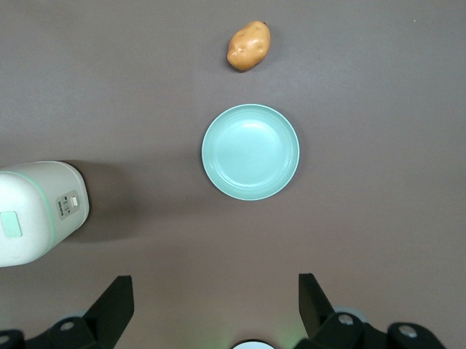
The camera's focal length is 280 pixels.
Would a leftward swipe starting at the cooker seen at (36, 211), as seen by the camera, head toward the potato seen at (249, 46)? No.
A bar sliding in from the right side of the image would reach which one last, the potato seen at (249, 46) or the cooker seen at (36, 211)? The cooker.
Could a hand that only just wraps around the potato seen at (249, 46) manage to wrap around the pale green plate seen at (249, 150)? No.
